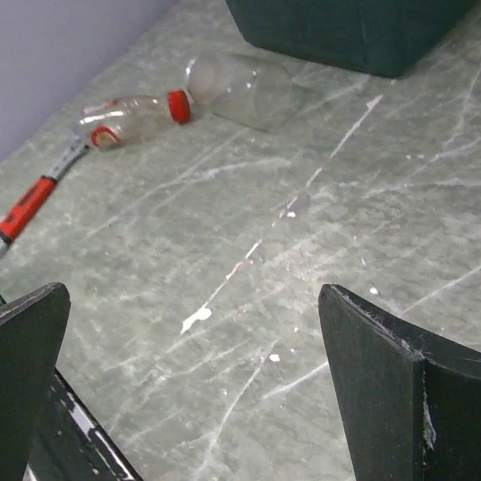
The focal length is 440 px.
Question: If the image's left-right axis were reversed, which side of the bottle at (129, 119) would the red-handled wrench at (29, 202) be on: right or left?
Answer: right

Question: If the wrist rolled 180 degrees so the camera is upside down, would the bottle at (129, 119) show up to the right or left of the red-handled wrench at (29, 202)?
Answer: left

